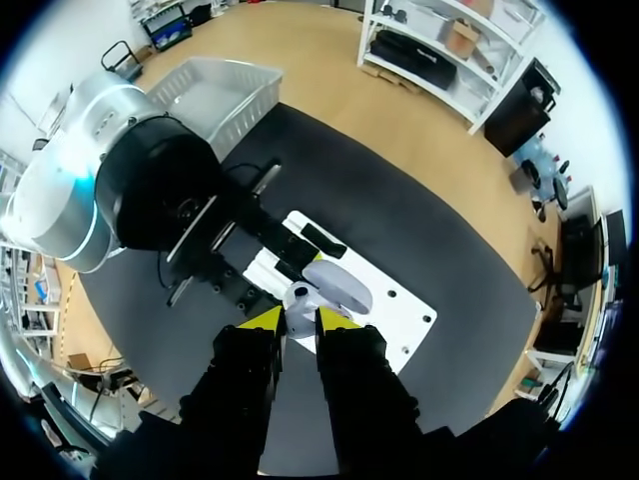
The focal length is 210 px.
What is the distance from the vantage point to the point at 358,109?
1292 mm

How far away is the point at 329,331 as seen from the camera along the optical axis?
0.088 meters

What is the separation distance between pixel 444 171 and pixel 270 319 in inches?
59.35

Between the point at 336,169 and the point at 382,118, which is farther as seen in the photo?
the point at 382,118

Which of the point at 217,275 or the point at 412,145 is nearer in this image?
the point at 217,275

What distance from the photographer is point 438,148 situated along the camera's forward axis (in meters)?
1.216

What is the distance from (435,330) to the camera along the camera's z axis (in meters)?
0.284

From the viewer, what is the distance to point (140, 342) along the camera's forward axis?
0.910ft

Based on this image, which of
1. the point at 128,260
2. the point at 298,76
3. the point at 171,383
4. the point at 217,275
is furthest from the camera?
the point at 298,76

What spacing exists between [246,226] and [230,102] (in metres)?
0.426

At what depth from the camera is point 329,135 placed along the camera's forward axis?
1.214ft

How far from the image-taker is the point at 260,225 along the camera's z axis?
5.78 inches

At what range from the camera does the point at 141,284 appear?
30.5cm

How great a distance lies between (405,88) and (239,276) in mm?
1982

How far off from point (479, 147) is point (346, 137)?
5.626ft

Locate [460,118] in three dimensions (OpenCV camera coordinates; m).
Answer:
(1.361, -1.017, 1.298)

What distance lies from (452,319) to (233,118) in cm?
51.3

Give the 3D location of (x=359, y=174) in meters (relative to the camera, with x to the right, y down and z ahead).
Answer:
(0.091, -0.101, 0.349)

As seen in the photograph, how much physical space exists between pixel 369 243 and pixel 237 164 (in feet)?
0.884

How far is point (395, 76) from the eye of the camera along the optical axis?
53.04 inches

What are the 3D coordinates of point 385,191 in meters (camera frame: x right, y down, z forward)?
(0.135, -0.071, 0.341)

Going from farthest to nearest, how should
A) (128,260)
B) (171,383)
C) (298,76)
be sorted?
1. (298,76)
2. (128,260)
3. (171,383)

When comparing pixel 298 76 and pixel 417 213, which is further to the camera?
pixel 298 76
